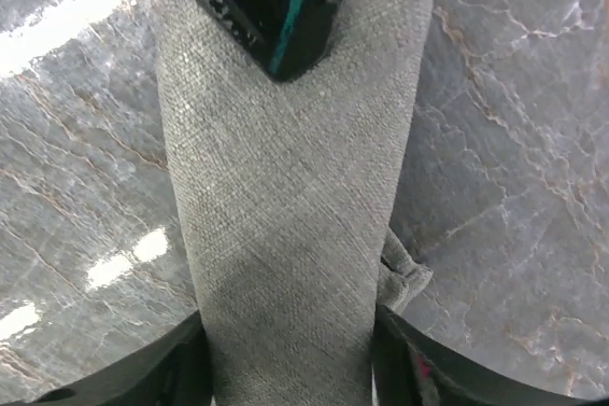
<question>Depth of the cloth near (285, 170) from the viewer?</question>
<answer>Roughly 9.7 cm.</answer>
